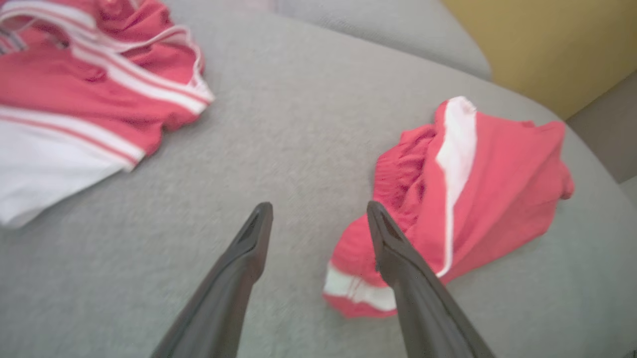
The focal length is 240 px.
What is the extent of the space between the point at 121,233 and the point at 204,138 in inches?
3.17

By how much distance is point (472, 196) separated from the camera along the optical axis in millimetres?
187

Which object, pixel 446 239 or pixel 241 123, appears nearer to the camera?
pixel 446 239

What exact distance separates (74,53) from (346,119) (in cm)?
21.8

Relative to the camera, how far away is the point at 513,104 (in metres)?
0.45

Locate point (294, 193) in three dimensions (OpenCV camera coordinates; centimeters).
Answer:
(-1.8, 0.2, 17.9)

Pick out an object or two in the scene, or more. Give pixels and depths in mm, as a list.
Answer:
- garment (487, 189): 202 mm

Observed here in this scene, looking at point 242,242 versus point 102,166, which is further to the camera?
point 102,166

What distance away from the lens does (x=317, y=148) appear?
206mm

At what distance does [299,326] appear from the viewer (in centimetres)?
14.4

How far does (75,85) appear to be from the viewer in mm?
157

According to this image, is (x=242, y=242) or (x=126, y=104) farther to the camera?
(x=126, y=104)

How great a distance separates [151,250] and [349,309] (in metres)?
0.12

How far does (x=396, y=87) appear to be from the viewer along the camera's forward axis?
1.003 feet

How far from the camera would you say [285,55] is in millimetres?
265

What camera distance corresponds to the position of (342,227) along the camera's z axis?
18.0 centimetres

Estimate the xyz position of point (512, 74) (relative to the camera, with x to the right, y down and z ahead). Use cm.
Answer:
(56.0, -33.6, 68.1)

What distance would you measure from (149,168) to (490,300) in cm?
27.9
